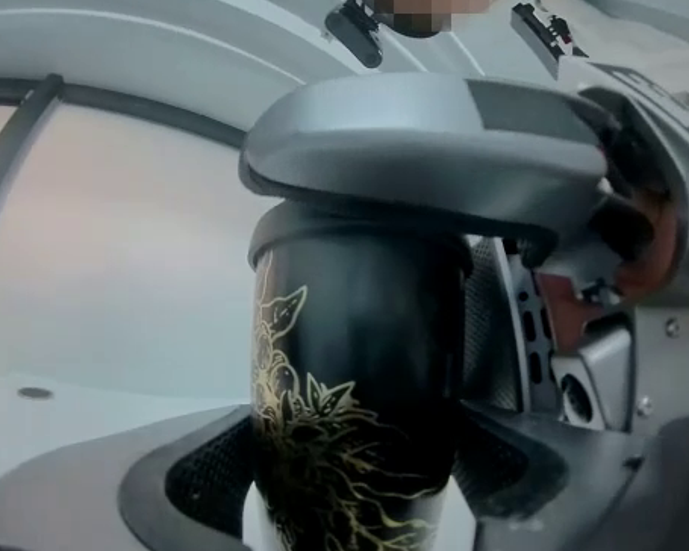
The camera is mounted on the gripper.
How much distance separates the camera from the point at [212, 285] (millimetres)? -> 743
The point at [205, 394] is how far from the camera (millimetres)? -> 642
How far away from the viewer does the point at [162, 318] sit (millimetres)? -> 614
